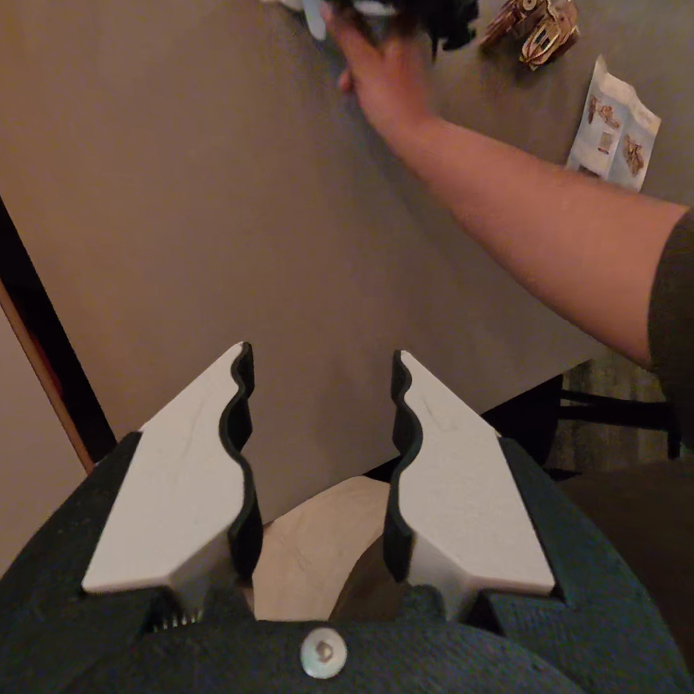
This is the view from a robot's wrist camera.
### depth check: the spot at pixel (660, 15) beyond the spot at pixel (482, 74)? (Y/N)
Y

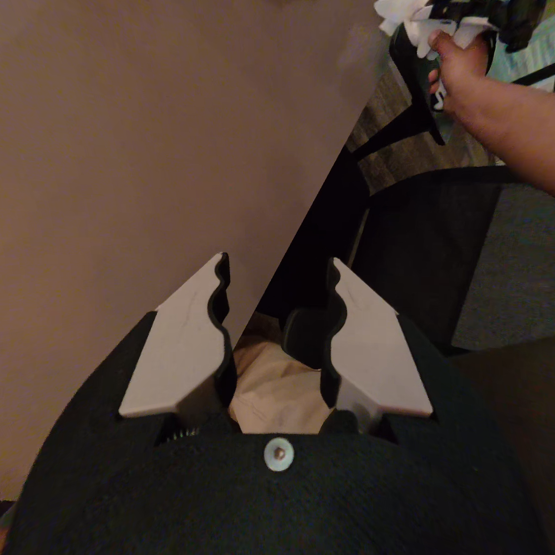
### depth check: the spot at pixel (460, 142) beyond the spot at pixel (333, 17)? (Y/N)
Y

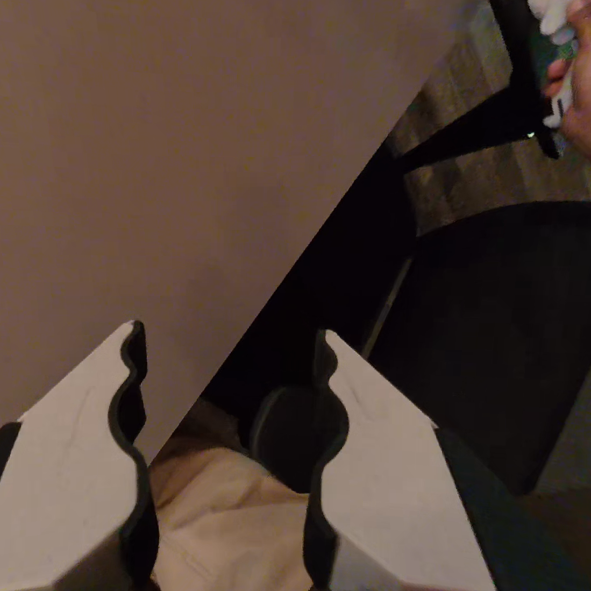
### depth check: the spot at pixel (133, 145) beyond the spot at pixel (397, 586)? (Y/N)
Y

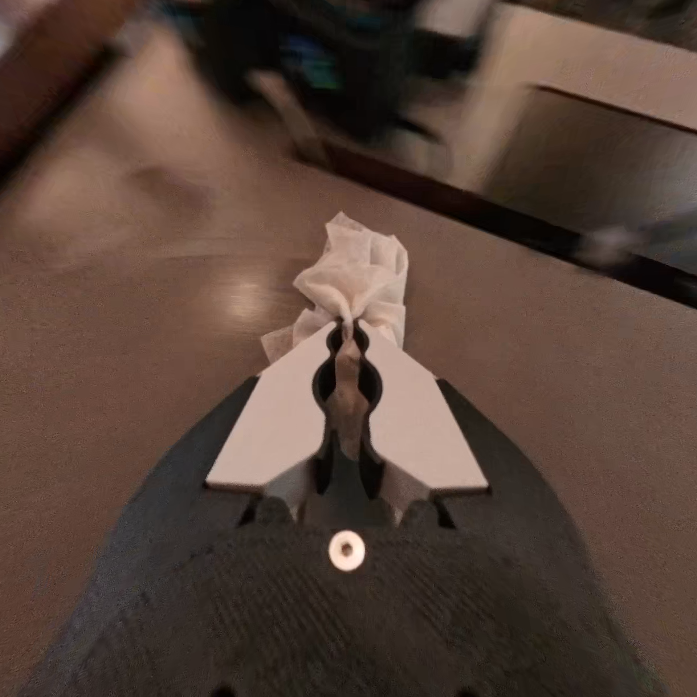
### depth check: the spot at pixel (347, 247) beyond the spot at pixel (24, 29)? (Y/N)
N

